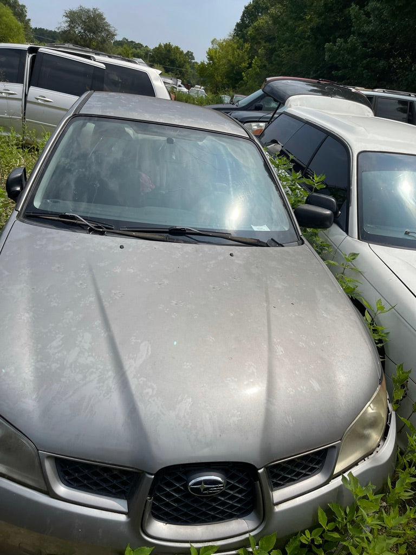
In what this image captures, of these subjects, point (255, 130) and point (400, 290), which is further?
point (255, 130)

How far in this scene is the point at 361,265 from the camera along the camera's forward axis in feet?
10.4

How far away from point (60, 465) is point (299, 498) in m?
0.81

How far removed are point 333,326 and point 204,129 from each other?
1.73 m

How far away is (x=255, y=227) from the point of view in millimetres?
2732

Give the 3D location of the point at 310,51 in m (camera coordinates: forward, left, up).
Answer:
(25.88, -5.54, 12.26)

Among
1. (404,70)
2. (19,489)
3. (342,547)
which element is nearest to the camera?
(19,489)

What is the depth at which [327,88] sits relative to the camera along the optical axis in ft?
21.2

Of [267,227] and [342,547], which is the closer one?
[342,547]

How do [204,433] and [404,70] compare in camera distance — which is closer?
[204,433]

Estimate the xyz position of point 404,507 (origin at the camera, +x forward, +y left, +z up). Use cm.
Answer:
(254, -105, -122)

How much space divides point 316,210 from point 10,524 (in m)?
2.41

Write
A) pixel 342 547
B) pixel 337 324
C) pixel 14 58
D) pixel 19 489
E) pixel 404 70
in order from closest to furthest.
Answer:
pixel 19 489, pixel 342 547, pixel 337 324, pixel 14 58, pixel 404 70

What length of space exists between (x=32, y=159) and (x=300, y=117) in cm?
355

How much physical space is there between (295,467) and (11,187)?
224 cm

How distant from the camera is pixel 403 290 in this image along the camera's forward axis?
278 centimetres

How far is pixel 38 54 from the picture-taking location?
7.41 metres

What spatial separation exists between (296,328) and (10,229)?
1450 mm

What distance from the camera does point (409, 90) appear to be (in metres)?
17.9

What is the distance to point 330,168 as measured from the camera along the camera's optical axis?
4.14m

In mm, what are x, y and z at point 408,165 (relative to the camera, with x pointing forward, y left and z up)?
(3885, -1629, 915)

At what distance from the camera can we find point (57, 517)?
1.46 meters

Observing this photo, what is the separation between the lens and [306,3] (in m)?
28.8
